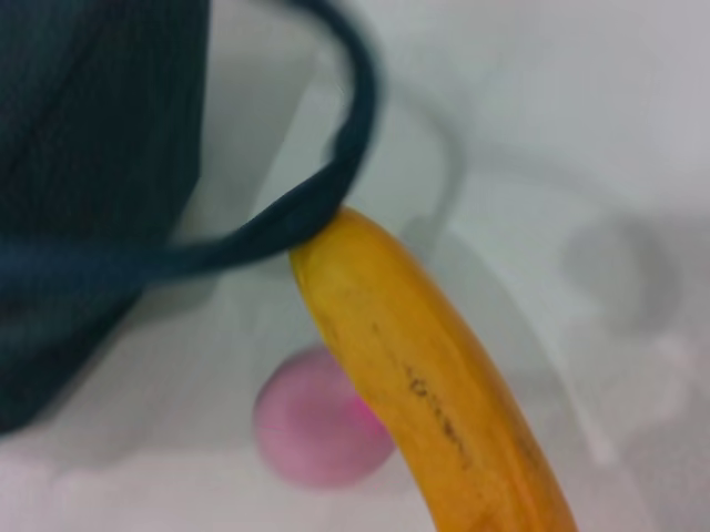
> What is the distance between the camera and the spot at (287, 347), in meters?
0.338 m
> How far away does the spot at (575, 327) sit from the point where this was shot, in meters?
0.312 m
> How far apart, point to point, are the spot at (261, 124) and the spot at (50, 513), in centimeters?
23.2 cm
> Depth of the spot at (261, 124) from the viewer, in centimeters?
38.8 cm
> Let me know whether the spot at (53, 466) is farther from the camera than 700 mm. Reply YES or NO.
NO
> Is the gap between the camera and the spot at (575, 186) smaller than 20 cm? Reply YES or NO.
NO
